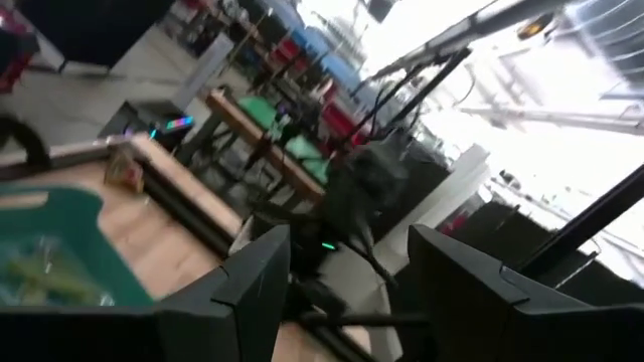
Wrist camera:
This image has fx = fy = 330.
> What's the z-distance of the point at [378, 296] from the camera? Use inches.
I'd say 140.3 inches.
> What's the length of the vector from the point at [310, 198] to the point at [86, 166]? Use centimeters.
Estimated: 116.1 centimeters.
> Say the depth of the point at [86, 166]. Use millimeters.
535 millimeters, roughly.
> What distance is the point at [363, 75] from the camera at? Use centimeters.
Estimated at 468.4 centimeters.
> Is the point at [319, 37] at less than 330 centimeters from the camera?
no
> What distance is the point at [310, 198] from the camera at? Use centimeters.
About 164.5 centimeters.
